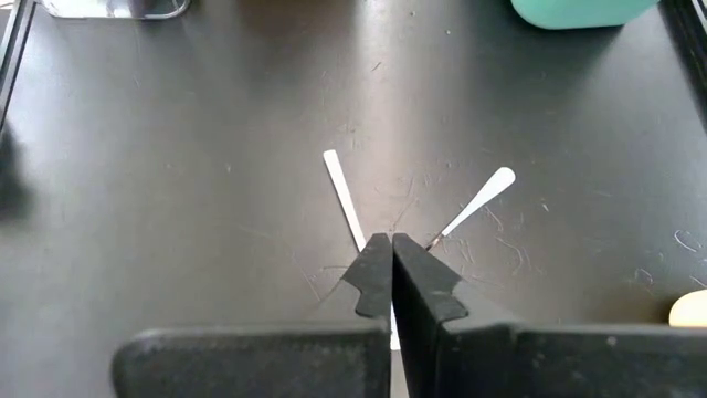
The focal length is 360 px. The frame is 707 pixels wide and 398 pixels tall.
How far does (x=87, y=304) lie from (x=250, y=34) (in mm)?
292

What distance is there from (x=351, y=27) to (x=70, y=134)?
11.62 inches

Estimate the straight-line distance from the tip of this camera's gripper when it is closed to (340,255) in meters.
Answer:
0.20

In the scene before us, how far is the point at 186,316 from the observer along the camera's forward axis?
285 mm

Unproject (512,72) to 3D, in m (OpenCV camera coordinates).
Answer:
(0.170, -0.132, 0.383)

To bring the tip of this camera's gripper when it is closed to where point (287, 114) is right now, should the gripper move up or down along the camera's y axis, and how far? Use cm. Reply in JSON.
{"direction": "up", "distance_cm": 9.8}

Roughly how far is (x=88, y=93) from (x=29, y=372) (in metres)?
0.24

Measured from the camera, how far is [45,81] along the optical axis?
0.35m

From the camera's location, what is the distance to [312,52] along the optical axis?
37.6 centimetres

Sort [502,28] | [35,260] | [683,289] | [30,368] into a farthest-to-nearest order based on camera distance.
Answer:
[502,28] > [683,289] > [35,260] > [30,368]

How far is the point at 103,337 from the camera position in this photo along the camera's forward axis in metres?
0.28

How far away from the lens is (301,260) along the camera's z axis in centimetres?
30.5

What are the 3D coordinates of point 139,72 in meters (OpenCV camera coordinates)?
(-0.212, -0.123, 0.356)

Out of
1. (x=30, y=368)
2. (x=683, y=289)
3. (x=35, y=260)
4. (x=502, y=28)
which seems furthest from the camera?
(x=502, y=28)

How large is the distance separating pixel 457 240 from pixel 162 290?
25.1 centimetres

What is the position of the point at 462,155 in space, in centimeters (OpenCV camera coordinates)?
(10.5, -4.0, 34.7)

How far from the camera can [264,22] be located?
0.39m

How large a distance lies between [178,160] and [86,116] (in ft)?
0.33

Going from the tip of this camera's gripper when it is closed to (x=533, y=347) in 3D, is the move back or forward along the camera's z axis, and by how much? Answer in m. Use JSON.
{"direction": "back", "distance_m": 0.071}

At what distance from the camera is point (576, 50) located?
0.40 meters

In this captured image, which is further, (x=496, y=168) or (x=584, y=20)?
(x=584, y=20)

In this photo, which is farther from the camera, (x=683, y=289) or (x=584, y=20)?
(x=584, y=20)

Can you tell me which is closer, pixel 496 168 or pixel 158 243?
pixel 158 243

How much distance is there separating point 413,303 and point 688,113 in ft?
1.55

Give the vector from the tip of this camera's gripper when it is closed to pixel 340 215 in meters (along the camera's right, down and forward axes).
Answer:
(-0.021, -0.002, 0.211)

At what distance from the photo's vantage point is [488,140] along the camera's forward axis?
354 millimetres

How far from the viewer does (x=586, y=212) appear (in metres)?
0.34
